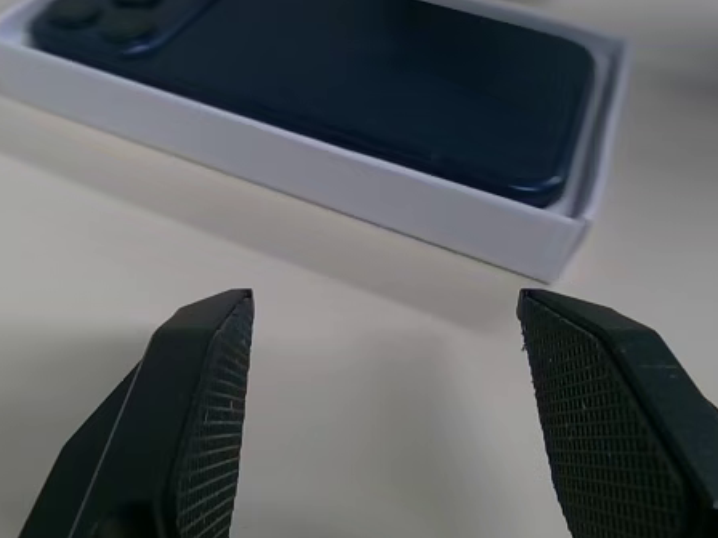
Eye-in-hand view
The distance from the camera to the white box near (297, 172) is 150 millimetres.
The actual distance between the spot at (601, 106) and the white box near (297, 172) is close to 91 millimetres.
The camera sees the spot at (383, 247) at a depth of 147 millimetres.
The spot at (561, 228) has a depth from the camera of 136 millimetres.
The spot at (438, 4) has a depth from the camera of 199 millimetres.
